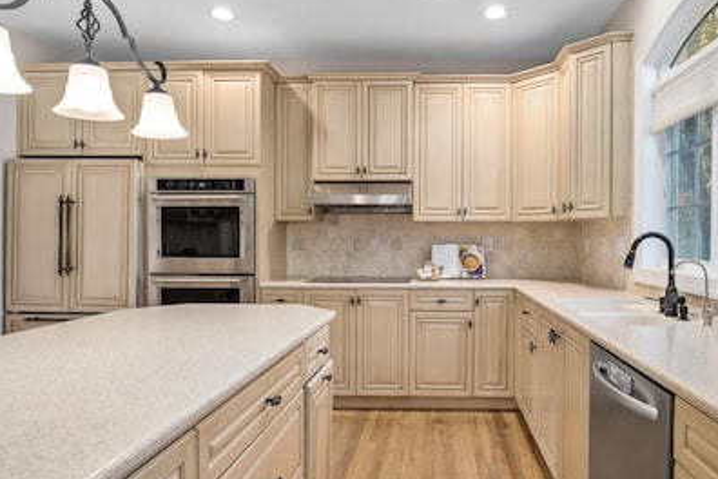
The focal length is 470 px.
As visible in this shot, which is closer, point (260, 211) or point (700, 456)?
point (700, 456)

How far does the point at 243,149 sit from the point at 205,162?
0.29m

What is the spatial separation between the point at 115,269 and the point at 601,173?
132 inches

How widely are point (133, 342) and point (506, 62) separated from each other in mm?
3507

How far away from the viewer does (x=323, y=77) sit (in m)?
3.68

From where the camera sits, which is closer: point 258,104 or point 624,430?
point 624,430

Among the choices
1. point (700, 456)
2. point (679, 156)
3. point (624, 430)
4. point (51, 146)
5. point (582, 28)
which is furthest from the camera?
point (51, 146)

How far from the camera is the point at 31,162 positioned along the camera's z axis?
3.70 meters

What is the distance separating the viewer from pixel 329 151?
145 inches

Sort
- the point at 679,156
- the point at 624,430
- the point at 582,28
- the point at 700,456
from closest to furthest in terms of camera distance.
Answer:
the point at 700,456 < the point at 624,430 < the point at 679,156 < the point at 582,28

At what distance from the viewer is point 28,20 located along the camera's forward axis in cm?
370

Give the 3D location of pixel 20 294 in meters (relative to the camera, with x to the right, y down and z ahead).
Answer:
(-2.33, 0.40, 3.73)

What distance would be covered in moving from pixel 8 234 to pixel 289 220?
6.25ft

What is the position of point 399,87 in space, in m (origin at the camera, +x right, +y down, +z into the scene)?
(0.34, -1.16, 3.59)

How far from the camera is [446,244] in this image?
3.87 meters

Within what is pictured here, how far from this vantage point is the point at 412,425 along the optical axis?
3.10 metres

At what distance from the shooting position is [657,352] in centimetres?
124

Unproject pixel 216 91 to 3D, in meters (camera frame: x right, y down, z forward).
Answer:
(-0.98, -1.06, 3.59)

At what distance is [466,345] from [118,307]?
2445 millimetres

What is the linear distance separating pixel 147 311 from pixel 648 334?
1.98 m

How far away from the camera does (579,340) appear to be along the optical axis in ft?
5.79

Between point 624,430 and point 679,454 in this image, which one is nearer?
point 679,454

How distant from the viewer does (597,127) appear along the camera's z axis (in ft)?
9.00
